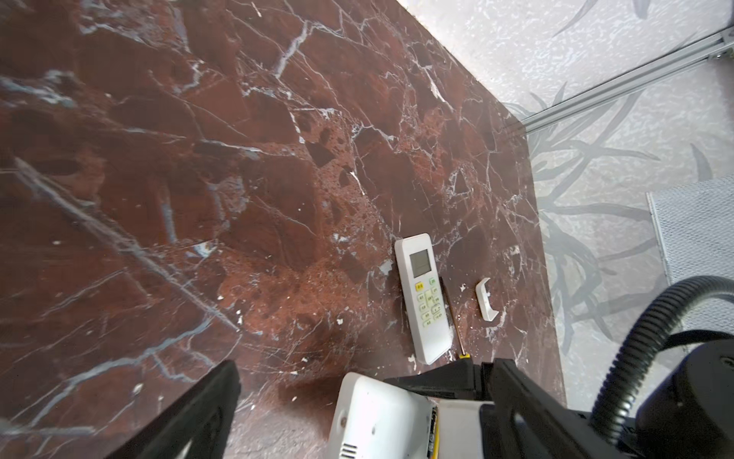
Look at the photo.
**Question:** How far must I push the gripper forward so the fingertips line up with the white remote control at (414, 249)?
**Answer:** 19.0 cm

**Question:** Quick one: is the white remote control leftward of the tool tip? Return a boolean.
**Answer:** false

